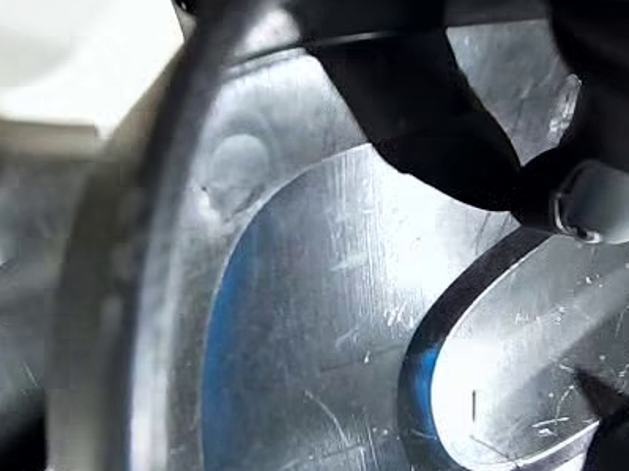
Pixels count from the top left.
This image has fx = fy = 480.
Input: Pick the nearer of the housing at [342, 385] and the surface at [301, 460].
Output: The surface at [301, 460].
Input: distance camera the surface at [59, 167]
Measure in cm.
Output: 11.4 centimeters.
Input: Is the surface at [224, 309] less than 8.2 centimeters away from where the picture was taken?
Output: No.
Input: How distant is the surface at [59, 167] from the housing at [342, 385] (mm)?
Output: 83 millimeters.
